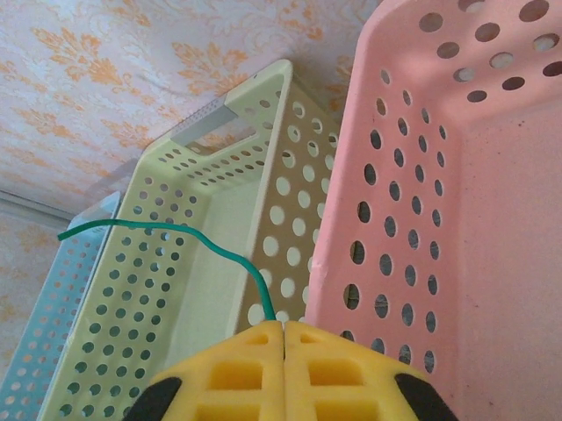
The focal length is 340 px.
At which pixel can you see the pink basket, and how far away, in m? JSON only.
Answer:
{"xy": [386, 175], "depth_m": 0.133}

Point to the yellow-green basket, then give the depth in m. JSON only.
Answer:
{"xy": [176, 290], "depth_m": 0.329}

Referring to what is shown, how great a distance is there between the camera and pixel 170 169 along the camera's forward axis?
0.328 m

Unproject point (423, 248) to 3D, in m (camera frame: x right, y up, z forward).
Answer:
(0.058, -0.017, 0.143)

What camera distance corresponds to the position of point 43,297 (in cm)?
43.6

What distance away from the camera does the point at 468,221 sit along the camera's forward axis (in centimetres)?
15.8

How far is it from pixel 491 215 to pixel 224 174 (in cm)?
21.9

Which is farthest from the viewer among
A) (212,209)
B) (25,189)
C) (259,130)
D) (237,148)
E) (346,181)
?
(25,189)

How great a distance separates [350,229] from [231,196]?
8.92 inches

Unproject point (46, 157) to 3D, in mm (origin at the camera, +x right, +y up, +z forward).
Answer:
(-291, 62, 417)

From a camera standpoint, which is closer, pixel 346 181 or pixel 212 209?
pixel 346 181

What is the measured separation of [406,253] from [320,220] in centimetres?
5.2

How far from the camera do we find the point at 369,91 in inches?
5.20

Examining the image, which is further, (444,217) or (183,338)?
(183,338)

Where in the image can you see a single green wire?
[176,228]

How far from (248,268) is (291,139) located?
0.070 metres

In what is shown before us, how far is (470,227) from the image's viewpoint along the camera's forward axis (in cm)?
15.6

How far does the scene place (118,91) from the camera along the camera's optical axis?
252mm

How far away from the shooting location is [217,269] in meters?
0.301

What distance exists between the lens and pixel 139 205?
32.0 centimetres
